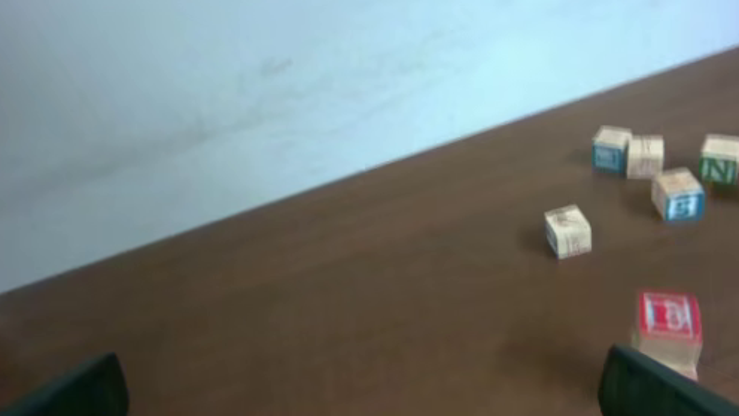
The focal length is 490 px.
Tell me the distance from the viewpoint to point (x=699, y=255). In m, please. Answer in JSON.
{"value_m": 0.404}
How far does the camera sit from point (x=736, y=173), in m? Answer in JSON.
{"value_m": 0.447}
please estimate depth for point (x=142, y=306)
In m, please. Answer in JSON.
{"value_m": 0.564}
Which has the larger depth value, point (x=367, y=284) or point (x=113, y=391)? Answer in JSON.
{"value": "point (x=367, y=284)"}
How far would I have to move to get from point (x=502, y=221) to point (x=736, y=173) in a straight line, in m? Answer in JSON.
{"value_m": 0.215}
